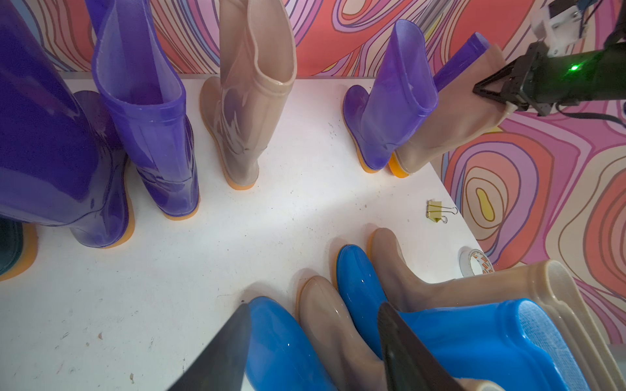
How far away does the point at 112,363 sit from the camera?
0.272 meters

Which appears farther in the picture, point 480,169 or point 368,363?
point 480,169

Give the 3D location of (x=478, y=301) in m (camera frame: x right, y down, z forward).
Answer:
(0.206, 0.129, 0.275)

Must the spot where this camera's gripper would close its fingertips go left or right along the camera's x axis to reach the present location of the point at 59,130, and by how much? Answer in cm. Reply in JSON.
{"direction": "left", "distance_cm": 20.7}

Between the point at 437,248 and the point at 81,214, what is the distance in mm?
646

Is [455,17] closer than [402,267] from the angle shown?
No

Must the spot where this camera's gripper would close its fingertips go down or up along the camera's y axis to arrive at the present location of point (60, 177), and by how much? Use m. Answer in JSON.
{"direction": "up", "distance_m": 0.061}

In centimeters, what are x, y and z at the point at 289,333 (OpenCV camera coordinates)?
(-3.6, 19.0, 31.4)

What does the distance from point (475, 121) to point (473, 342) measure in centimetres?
36.0

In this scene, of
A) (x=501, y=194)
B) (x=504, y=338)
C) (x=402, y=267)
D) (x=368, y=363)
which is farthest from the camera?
(x=501, y=194)

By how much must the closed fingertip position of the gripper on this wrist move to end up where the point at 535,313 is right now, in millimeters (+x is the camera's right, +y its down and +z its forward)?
(201, 53, 103)

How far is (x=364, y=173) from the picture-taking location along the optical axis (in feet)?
1.860

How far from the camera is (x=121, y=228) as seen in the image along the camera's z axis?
297mm

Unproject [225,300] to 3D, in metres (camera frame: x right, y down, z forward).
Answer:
(-0.139, 0.160, 0.343)

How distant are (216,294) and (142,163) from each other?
0.222 m

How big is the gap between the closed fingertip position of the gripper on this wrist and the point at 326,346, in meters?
0.290

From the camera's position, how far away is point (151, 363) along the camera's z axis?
28.5 centimetres

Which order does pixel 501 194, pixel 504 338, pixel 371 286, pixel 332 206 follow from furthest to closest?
pixel 501 194 > pixel 332 206 > pixel 371 286 > pixel 504 338

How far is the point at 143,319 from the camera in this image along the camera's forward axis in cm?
29.8

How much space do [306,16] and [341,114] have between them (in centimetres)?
23.1

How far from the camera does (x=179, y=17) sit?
1.362ft

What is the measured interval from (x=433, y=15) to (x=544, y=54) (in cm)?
44.9

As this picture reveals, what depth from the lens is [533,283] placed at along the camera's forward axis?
23.0cm

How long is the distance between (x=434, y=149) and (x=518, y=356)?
1.277 ft

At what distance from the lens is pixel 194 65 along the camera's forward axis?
497 millimetres

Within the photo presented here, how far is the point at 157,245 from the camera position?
0.338m

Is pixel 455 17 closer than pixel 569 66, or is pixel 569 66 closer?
pixel 569 66
